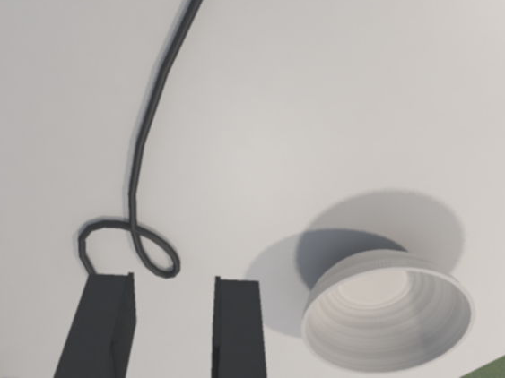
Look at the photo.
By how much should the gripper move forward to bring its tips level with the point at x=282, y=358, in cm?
16.8 cm
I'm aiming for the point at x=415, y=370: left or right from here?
Right
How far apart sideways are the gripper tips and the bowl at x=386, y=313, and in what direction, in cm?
Right: 14.9 cm
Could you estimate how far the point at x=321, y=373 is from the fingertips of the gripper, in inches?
13.9 in
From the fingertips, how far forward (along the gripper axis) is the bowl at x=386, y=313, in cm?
15.5 cm
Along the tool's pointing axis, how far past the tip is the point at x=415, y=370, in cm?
16.7 cm
